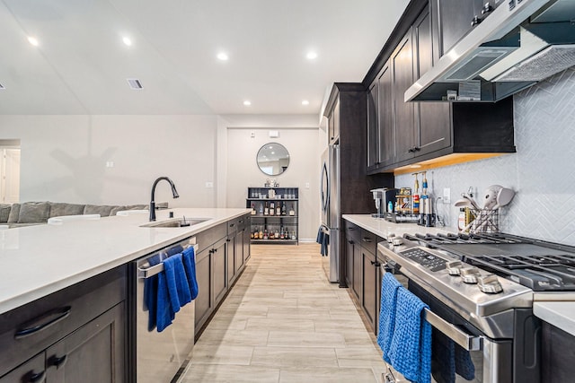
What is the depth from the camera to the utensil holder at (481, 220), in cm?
154.7
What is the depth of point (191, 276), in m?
1.555
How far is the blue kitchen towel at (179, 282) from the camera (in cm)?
138.8
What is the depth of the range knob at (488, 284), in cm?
69.0
